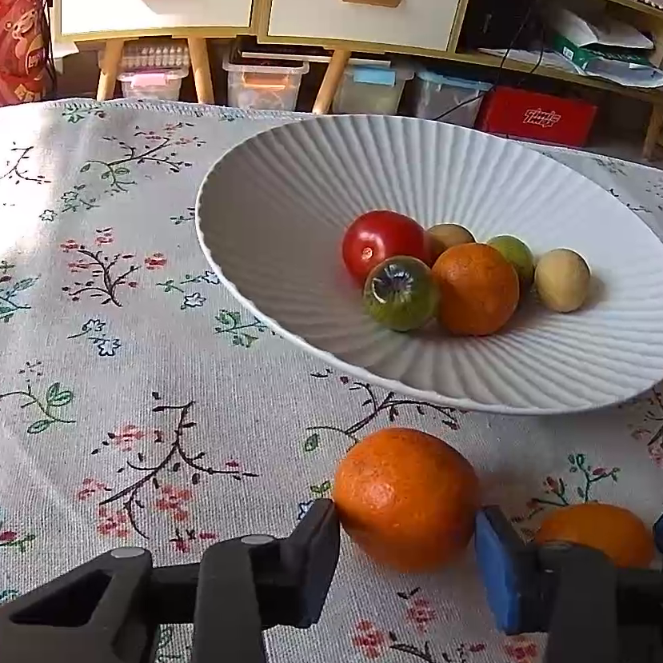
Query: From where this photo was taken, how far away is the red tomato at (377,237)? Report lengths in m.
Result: It's about 0.230 meters away.
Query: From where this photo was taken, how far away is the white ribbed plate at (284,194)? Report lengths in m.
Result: It's about 0.252 meters away.
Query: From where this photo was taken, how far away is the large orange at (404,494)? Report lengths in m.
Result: It's about 0.145 meters away.
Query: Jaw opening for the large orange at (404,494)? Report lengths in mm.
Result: I'd say 39 millimeters.
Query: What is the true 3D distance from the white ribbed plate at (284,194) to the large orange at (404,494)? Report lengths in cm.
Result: I'd say 16.2 centimeters.
